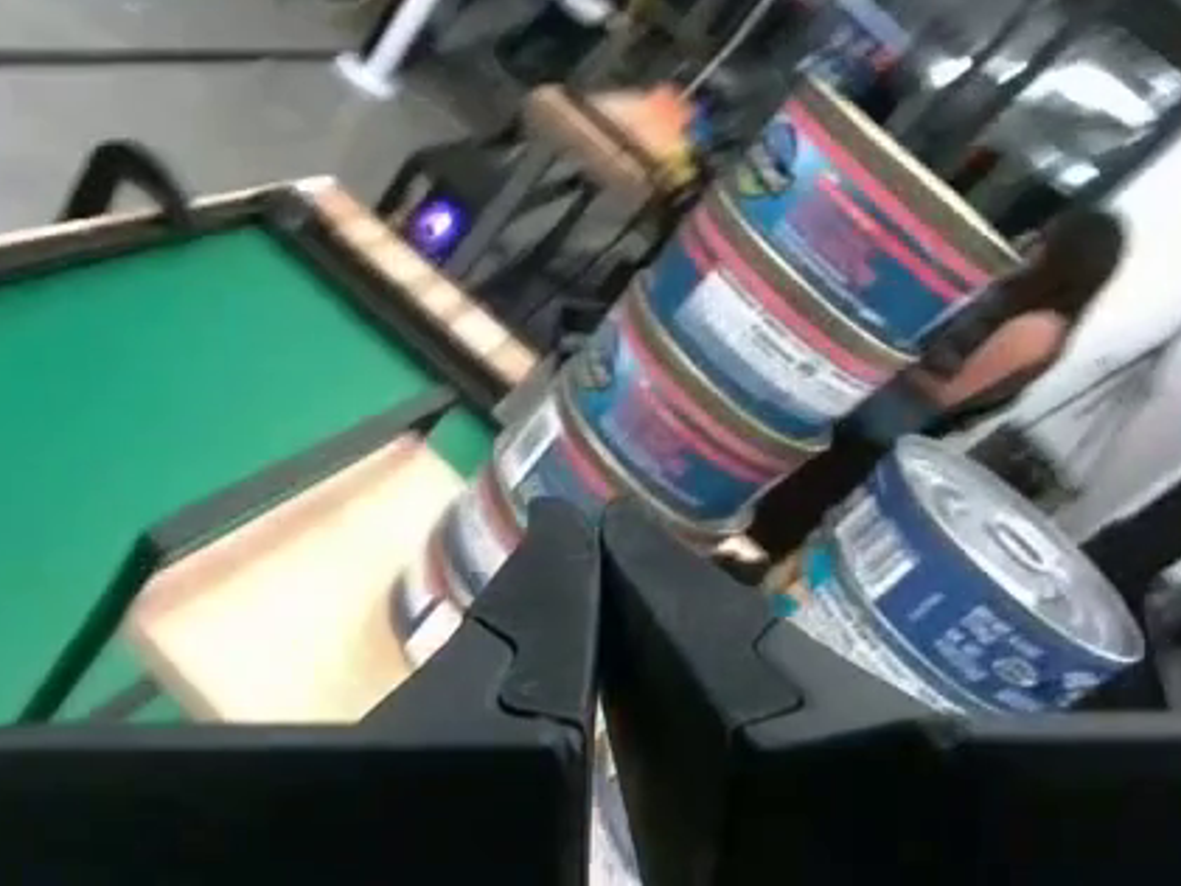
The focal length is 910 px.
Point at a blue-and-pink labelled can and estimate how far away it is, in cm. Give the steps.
Pixel: (784, 351)
Endpoints: (662, 249), (853, 405)
Apparent size = √((853 − 662)² + (405 − 249)²) = 247 px
True size ≈ 7.7 cm
Distance from the camera = focal length × true size / apparent size = 910 × 7.7 / 247 = 28.4 cm
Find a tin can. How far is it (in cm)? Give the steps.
Pixel: (896, 250)
Endpoints: (762, 138), (960, 303)
Apparent size = √((960 − 762)² + (303 − 138)²) = 258 px
True size ≈ 7.4 cm
Distance from the camera = focal length × true size / apparent size = 910 × 7.4 / 258 = 26.1 cm
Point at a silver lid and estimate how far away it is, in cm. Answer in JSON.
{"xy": [1008, 536], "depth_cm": 26.9}
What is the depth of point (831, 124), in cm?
25.5
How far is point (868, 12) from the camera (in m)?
3.21
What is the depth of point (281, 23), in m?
4.08
